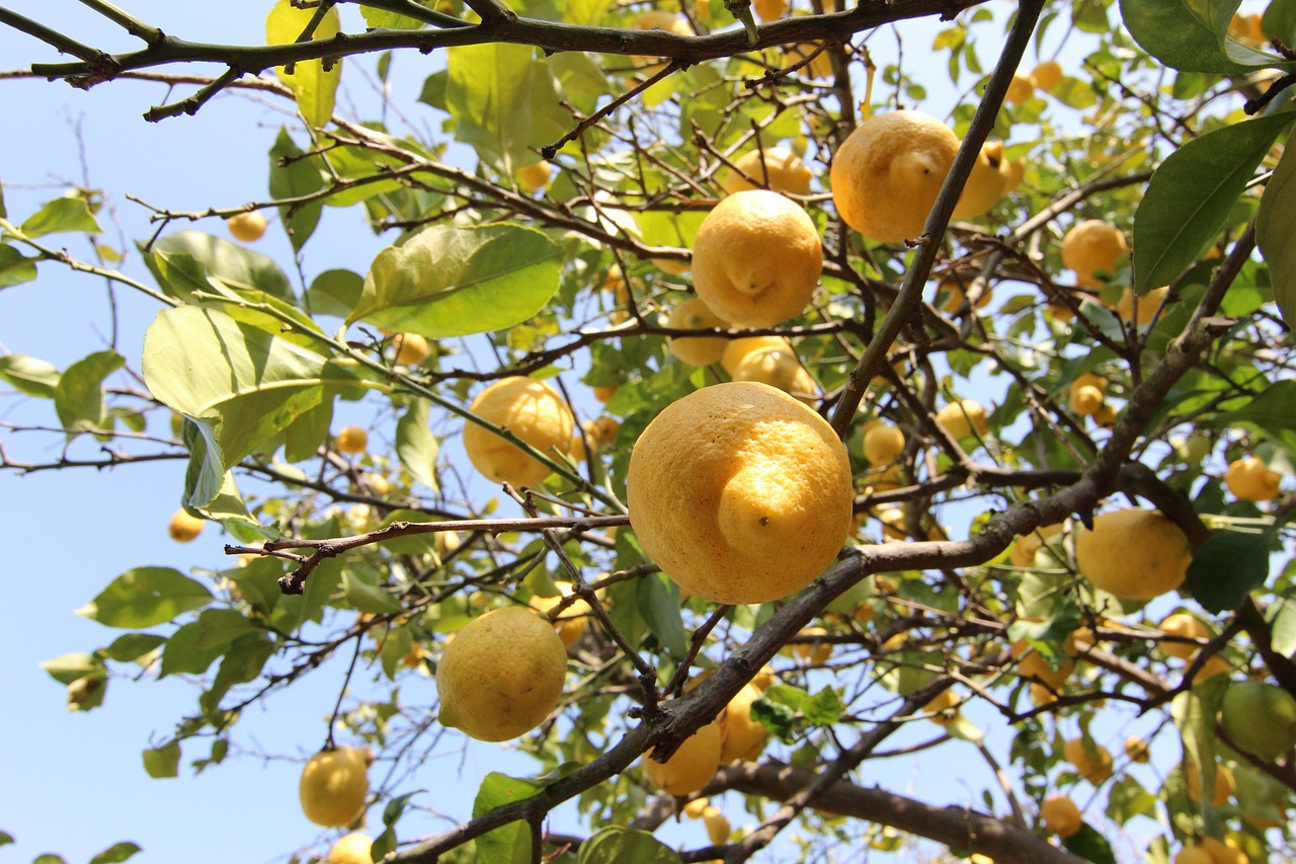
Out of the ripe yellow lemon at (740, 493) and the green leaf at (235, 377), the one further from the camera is the green leaf.
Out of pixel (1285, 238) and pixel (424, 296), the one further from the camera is pixel (424, 296).
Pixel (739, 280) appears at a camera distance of 0.401 meters.
